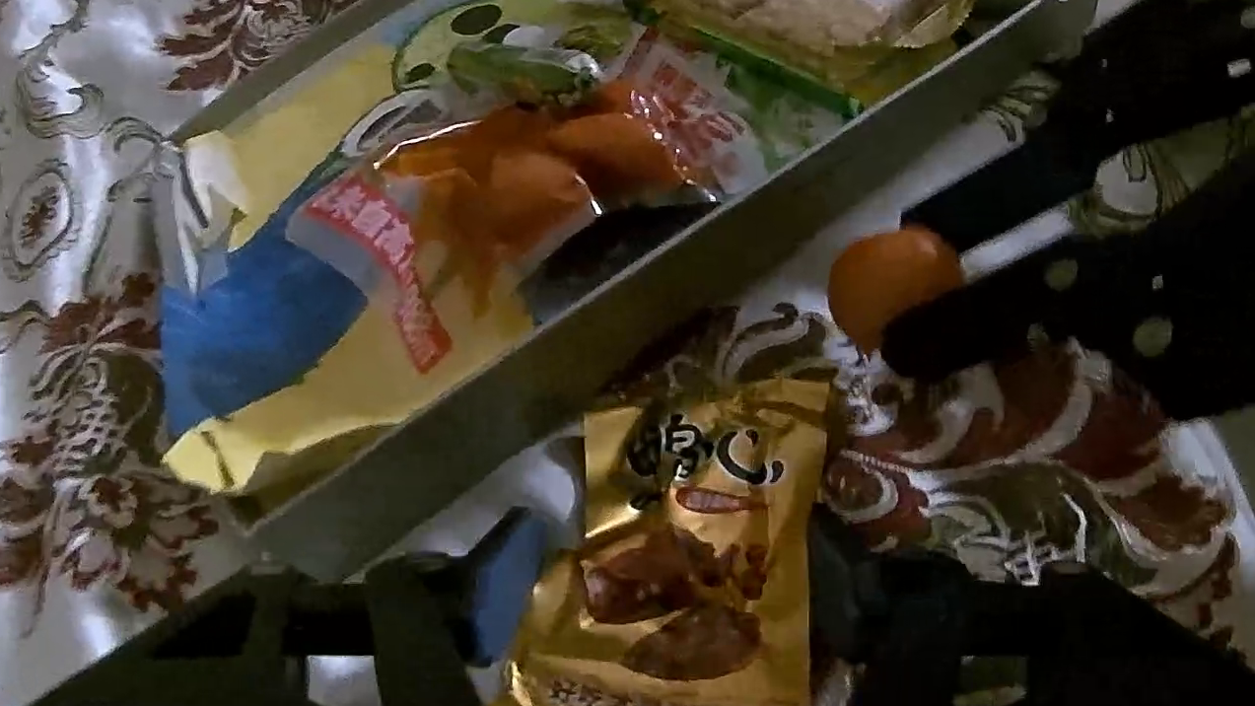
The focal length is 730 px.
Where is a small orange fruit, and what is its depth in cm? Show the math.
Pixel: (884, 277)
Endpoints: (834, 319), (940, 237)
Size in pixels = √((940 − 834)² + (319 − 237)²) = 134 px
Physical size ≈ 3.2 cm
Distance = focal length × physical size / size in pixels = 730 × 3.2 / 134 = 17.4 cm
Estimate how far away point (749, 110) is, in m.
0.228
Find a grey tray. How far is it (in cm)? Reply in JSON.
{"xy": [658, 277], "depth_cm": 17.2}
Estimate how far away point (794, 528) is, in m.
0.152
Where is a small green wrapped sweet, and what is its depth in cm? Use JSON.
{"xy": [519, 69], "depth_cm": 20.6}
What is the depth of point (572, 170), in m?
0.192
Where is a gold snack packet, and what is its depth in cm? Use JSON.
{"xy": [697, 552], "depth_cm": 14.9}
